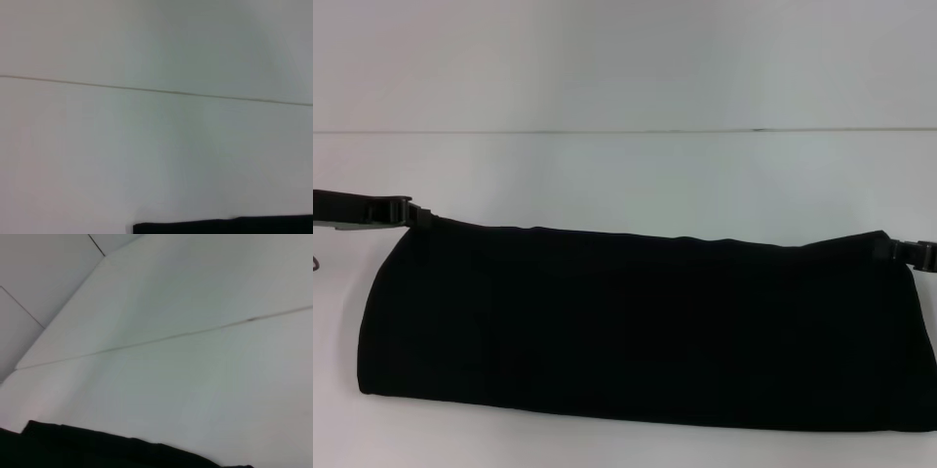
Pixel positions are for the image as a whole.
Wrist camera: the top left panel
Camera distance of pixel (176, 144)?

approx. 336 mm

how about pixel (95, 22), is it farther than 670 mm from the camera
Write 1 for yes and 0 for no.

0

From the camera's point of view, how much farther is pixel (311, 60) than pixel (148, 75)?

approx. 249 mm

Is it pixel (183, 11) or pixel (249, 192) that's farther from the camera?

pixel (183, 11)

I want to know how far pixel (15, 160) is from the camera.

approx. 252 mm

